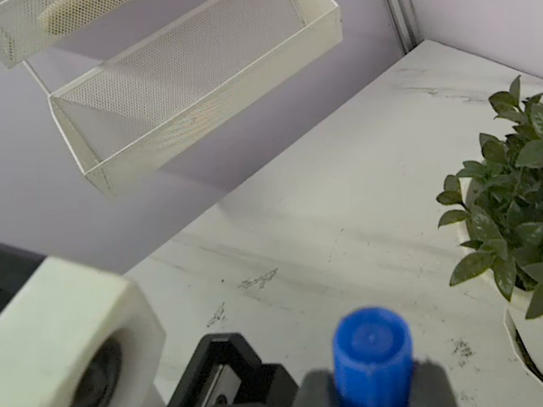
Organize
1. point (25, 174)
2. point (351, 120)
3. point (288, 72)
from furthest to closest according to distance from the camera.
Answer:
point (351, 120), point (25, 174), point (288, 72)

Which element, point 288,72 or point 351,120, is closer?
point 288,72

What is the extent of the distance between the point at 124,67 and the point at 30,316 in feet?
2.03

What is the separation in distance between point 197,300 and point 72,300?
57.3 cm

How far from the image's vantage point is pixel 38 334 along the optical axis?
11.2 centimetres

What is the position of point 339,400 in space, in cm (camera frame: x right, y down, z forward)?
(1.1, 2.8, 9.1)

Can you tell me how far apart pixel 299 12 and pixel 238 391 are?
590 millimetres

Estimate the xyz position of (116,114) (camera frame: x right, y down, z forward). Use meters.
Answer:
(-0.181, -0.106, 0.697)

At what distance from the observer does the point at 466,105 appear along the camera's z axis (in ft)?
2.23

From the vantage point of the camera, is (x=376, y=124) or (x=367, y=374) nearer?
(x=367, y=374)

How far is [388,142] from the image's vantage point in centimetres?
70.6

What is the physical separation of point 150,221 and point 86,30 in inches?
10.27

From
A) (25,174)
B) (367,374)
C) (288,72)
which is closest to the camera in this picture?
(367,374)

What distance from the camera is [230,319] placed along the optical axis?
637 mm

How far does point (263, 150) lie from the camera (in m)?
0.84

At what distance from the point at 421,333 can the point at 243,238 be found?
278 millimetres

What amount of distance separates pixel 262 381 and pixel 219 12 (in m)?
0.58

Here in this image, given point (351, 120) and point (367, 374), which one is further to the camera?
point (351, 120)

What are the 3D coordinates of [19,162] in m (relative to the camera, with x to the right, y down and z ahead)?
(-0.290, -0.054, 0.715)

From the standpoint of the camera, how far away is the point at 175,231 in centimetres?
84.1

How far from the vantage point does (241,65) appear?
2.332ft

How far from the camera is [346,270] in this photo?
597 millimetres

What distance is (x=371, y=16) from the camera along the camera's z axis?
82.2cm
